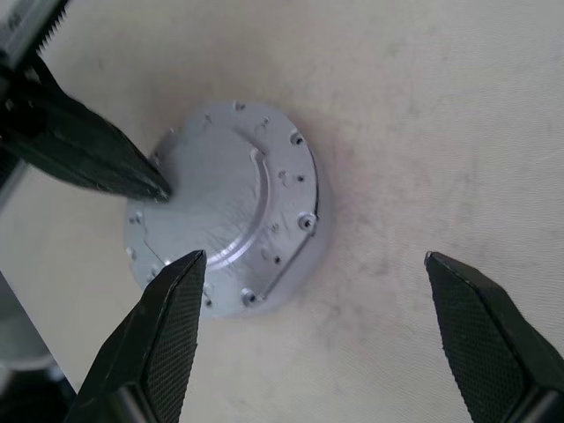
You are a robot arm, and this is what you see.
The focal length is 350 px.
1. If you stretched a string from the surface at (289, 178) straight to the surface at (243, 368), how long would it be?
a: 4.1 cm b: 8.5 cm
b: 8.5 cm
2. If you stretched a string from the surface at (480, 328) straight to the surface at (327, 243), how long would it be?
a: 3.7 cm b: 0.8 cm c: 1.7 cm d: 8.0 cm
d: 8.0 cm
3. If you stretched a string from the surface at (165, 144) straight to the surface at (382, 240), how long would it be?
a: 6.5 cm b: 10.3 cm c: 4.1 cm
b: 10.3 cm
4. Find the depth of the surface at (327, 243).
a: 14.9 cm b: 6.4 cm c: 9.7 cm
a: 14.9 cm
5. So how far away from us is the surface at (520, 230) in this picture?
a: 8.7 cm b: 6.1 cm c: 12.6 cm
c: 12.6 cm
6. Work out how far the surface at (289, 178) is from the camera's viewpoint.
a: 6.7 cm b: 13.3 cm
b: 13.3 cm
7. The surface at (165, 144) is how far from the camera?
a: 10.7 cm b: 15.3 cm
b: 15.3 cm
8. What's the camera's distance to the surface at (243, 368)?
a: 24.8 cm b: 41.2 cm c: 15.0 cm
c: 15.0 cm
